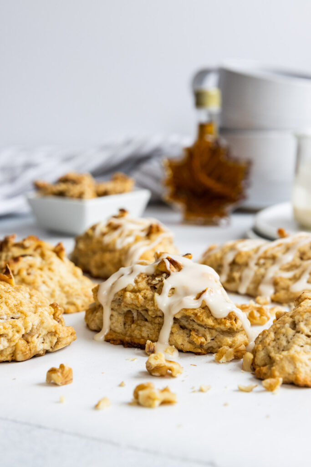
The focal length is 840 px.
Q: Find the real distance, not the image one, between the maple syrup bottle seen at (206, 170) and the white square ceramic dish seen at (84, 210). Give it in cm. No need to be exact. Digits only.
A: 16
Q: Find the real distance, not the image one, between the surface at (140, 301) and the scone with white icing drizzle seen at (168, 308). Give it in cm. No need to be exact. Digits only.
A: 2
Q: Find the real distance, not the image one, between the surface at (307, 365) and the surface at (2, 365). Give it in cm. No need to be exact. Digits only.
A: 19
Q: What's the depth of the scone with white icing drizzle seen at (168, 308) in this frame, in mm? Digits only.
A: 535
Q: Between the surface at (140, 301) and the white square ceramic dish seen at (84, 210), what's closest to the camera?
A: surface at (140, 301)
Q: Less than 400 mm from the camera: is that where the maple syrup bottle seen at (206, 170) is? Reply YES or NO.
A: NO.
